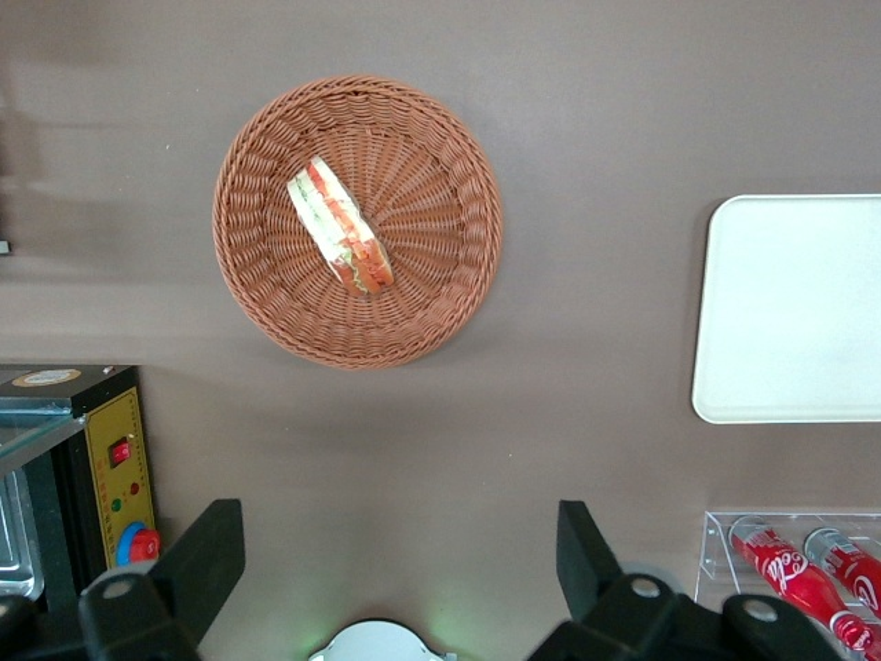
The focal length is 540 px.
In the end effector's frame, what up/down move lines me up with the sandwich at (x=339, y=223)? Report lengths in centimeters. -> Up: 10.1 cm
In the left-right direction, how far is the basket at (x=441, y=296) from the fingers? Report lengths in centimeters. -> Right: 1.1 cm
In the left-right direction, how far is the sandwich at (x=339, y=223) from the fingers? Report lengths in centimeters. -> Left: 8.1 cm
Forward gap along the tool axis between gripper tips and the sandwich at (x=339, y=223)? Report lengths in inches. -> 13.6 in
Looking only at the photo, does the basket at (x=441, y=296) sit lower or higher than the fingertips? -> Higher
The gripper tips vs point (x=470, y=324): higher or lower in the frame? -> Lower
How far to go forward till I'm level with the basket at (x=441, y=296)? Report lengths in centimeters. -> 44.0 cm
